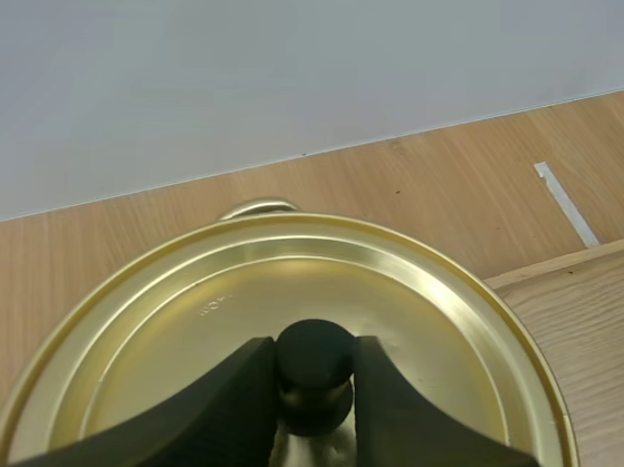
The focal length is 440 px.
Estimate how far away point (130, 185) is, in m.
0.311
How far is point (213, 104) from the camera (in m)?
0.276
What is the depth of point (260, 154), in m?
0.331
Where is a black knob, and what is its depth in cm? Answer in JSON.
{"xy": [314, 359], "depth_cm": 11.9}
